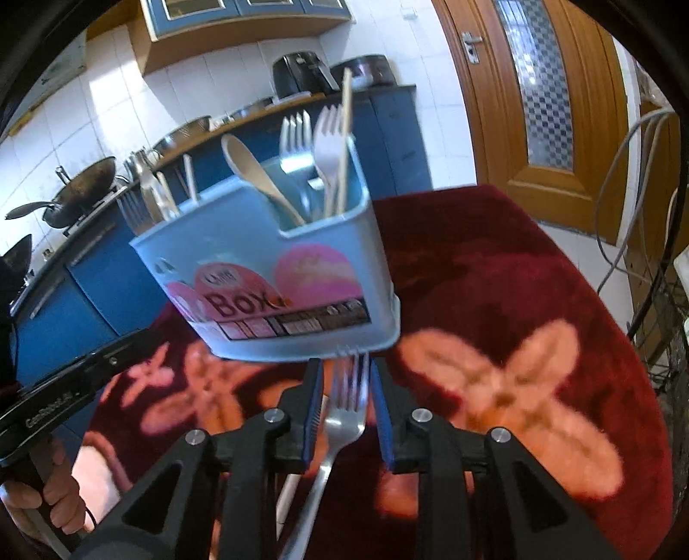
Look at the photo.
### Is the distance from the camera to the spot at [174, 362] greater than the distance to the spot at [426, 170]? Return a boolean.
false

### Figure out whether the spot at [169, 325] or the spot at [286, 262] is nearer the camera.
the spot at [286, 262]

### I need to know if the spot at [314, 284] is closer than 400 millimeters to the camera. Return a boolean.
true

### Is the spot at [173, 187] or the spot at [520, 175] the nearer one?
the spot at [173, 187]

